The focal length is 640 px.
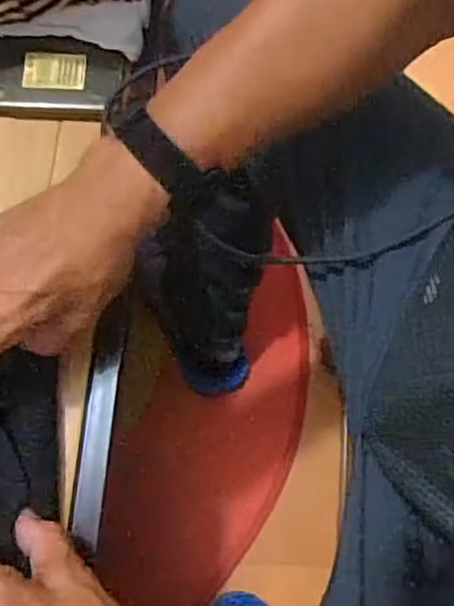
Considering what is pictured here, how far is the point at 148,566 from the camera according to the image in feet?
2.406

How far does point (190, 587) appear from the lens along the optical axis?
73.6 centimetres

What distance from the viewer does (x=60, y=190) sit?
0.351 meters

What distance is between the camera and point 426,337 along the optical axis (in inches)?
15.81

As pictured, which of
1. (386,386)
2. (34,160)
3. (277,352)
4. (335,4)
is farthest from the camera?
(277,352)

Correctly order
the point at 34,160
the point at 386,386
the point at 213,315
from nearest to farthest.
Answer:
the point at 386,386, the point at 34,160, the point at 213,315

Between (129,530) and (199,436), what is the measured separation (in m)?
0.130

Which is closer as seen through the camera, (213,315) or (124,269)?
(124,269)

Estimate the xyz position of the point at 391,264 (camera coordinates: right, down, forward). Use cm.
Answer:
(11.1, -2.8, 43.8)

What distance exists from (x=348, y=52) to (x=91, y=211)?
158 millimetres

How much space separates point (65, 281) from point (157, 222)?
0.059 m

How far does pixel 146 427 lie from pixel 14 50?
0.454 metres

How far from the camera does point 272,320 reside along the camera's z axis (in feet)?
2.746

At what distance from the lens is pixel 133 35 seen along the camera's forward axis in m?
0.503

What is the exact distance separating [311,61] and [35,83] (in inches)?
10.54

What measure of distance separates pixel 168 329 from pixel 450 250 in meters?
0.389

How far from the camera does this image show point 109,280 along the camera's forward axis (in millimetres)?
361

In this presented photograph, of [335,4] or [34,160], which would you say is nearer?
[335,4]

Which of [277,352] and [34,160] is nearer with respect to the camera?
[34,160]

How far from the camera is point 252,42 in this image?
0.326m

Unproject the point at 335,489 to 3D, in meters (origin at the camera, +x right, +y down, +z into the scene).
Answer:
(0.131, 0.223, 0.810)

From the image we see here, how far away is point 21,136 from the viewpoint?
49.8 cm

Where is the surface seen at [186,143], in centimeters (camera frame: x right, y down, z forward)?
(-2.2, -8.6, 33.5)
